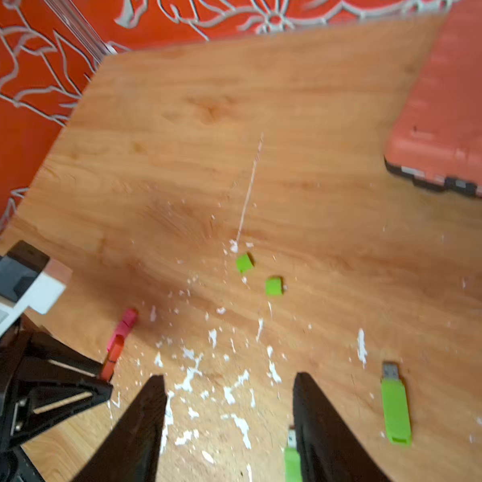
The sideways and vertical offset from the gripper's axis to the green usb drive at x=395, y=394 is 0.140 m right and 0.129 m down.
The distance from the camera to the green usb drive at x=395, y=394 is 0.231 m.
